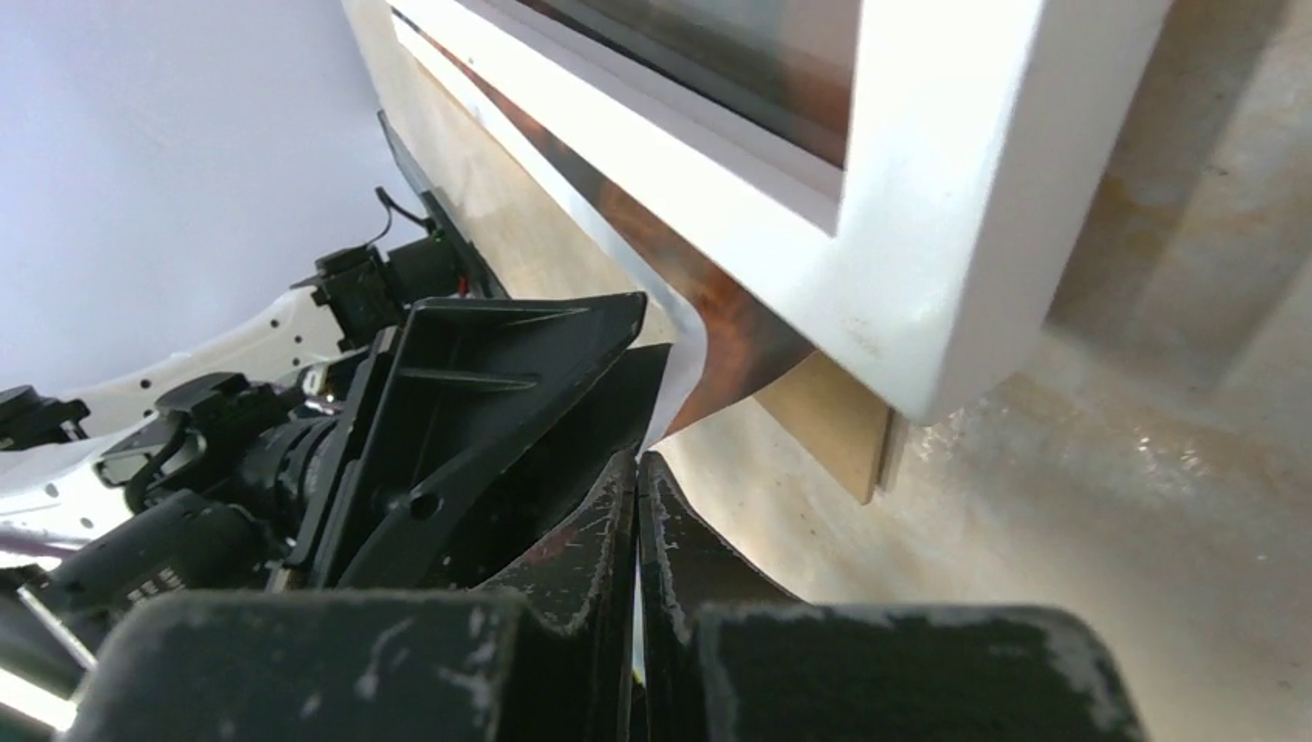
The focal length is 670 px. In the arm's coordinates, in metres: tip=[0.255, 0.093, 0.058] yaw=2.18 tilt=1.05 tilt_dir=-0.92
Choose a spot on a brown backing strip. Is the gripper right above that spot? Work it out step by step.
Brown backing strip: pixel (758, 347)
Going straight down, the gripper lands at: (813, 381)
Offset right in the picture ≈ -0.012 m
Offset up in the picture ≈ 0.005 m
Picture right, in the arm's axes = (cos(yaw), sin(yaw)) = (cos(2.18), sin(2.18)) = (-0.572, 0.820)
Picture up, in the arm's axes = (-sin(yaw), cos(yaw)) = (-0.820, -0.572)
Move = offset right · picture right + offset up · picture up = -0.012 · (-0.572, 0.820) + 0.005 · (-0.820, -0.572) = (0.003, -0.013) m
Goal = tip + move = (0.255, 0.093) + (0.003, -0.013) = (0.258, 0.080) m
Distance to move = √(0.003² + (-0.013)²) = 0.013 m
Lined up (within 0.02 m)? 0.013 < 0.02, so yes
